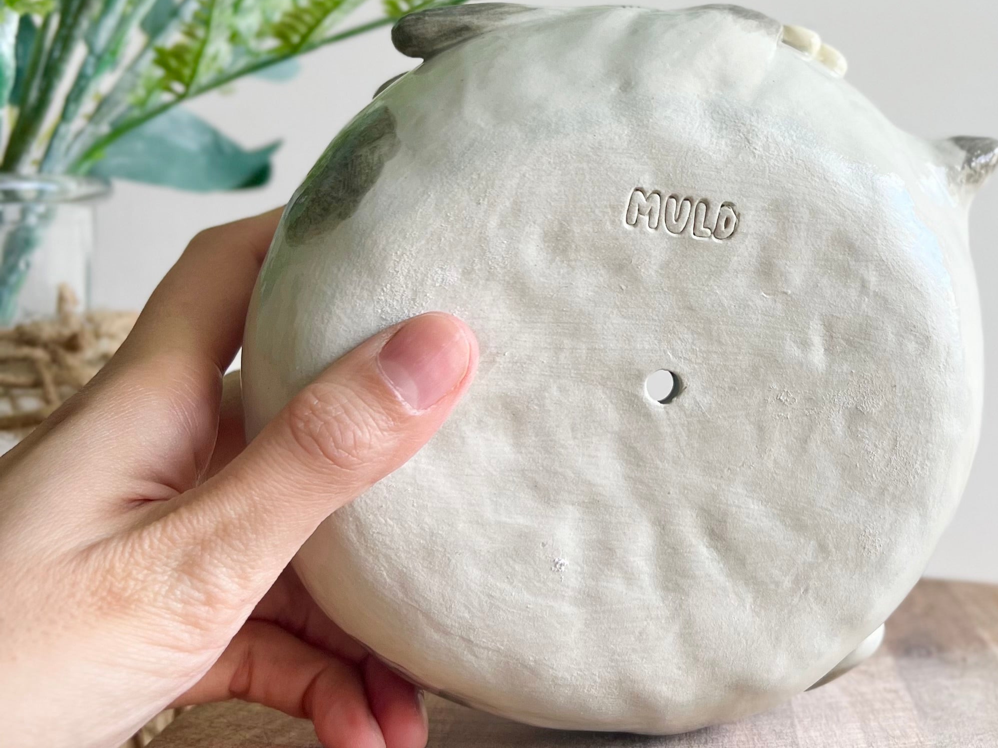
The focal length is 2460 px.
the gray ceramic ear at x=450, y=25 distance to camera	44 cm
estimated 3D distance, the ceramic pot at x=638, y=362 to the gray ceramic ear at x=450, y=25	7 cm
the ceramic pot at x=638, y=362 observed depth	42 cm
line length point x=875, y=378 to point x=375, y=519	9 cm
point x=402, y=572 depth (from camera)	41 cm
